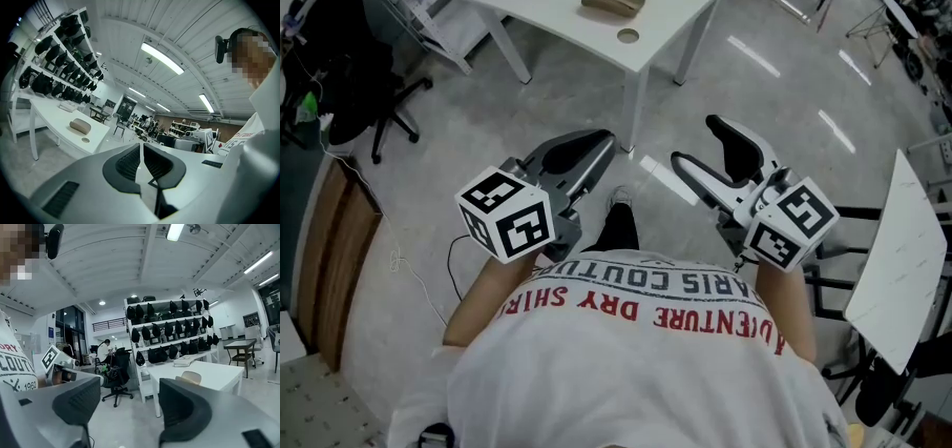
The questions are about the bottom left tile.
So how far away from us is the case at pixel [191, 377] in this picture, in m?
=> approx. 0.537 m
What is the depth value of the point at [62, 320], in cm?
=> approx. 351.1 cm
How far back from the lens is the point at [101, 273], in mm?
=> approx. 1591 mm
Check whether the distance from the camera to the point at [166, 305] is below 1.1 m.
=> no
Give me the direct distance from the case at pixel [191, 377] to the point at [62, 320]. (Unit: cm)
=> approx. 551.1 cm
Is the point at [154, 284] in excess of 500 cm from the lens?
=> no
